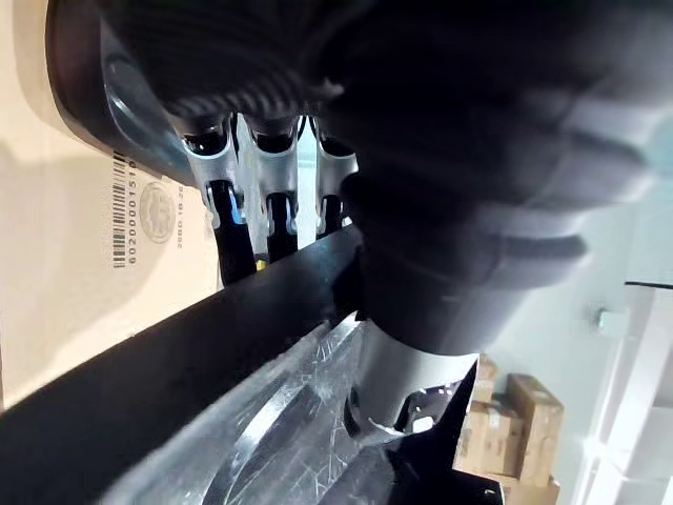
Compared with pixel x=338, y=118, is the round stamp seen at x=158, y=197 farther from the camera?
yes
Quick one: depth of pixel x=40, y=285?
21.6 centimeters
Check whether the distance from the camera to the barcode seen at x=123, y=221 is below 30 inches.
yes
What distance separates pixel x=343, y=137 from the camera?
6.9 centimeters
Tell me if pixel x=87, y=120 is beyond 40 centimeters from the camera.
no
